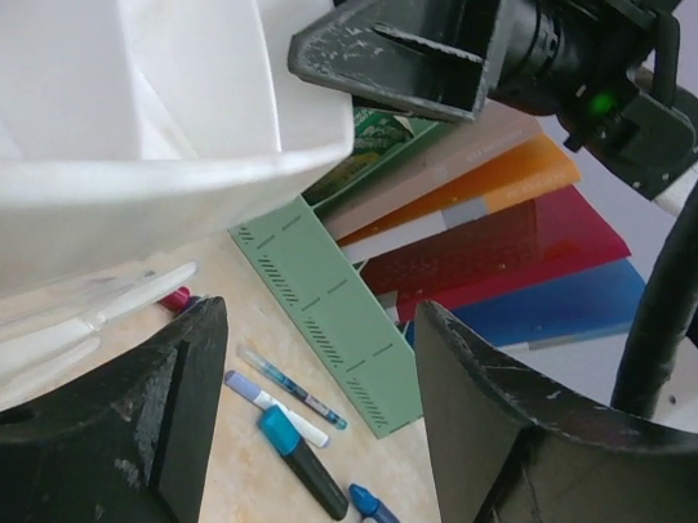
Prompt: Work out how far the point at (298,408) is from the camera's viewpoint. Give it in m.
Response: That's 0.510 m.

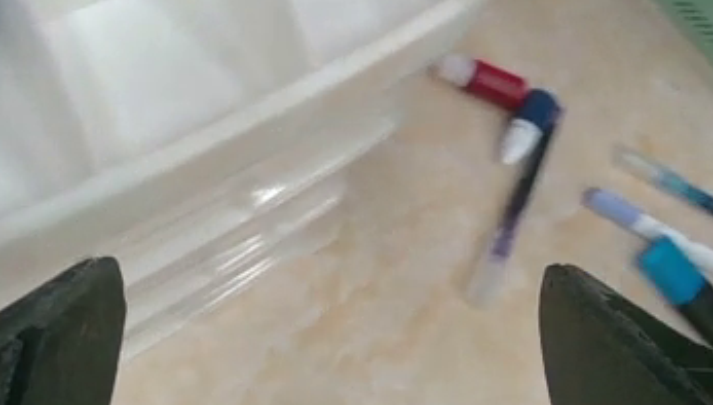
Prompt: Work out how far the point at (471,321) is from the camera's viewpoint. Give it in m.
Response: That's 0.469 m.

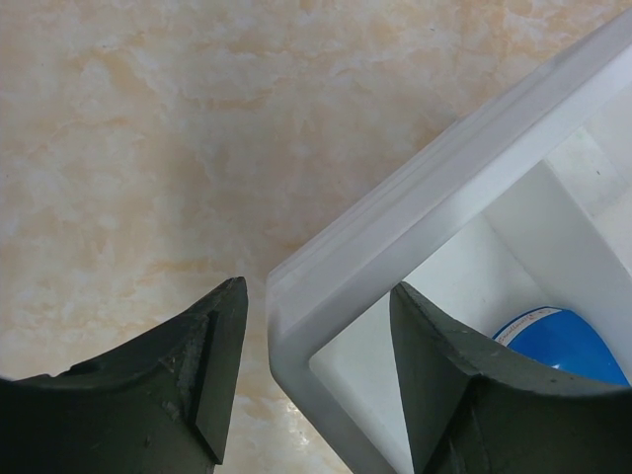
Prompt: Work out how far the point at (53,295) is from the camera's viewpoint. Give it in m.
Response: That's 0.350 m.

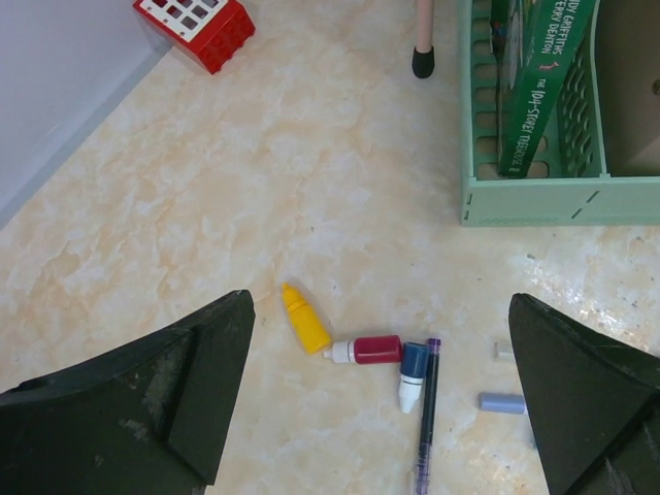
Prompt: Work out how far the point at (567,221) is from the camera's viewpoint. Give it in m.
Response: That's 0.325 m.

